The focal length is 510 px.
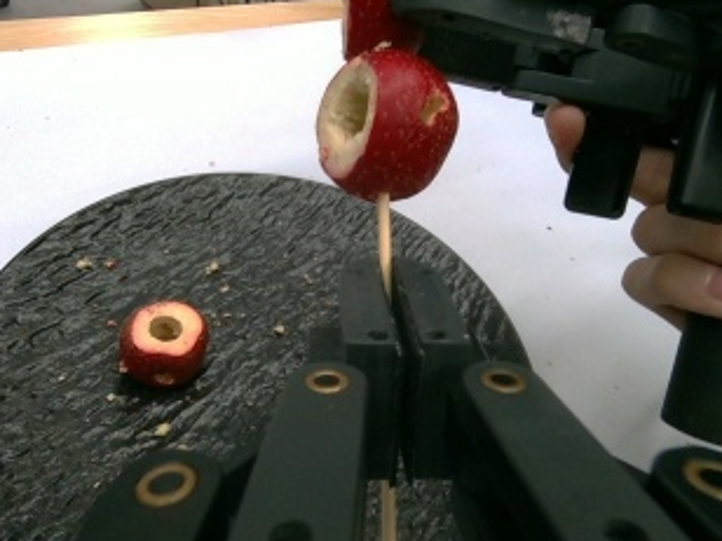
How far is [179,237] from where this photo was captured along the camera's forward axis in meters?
0.224

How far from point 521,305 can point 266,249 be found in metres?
0.135

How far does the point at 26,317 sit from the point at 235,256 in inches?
3.38

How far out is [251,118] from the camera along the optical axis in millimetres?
333

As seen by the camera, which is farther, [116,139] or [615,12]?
[116,139]

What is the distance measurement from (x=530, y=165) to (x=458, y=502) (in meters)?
0.337

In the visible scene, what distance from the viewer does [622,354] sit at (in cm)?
26.1

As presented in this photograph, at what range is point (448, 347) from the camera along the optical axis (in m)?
0.077

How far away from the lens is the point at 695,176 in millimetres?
120

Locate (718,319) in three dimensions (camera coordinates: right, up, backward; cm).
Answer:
(9.7, -1.3, -14.2)

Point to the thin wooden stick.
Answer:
[383,242]

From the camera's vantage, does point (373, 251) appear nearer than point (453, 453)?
No

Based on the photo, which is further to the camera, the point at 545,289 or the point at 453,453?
the point at 545,289

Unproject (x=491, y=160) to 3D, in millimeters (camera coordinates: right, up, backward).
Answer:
(92, 78, -367)

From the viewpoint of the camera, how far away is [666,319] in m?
0.162

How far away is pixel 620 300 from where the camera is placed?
0.290 metres

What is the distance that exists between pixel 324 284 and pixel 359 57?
15.0cm

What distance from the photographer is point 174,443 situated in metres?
0.165
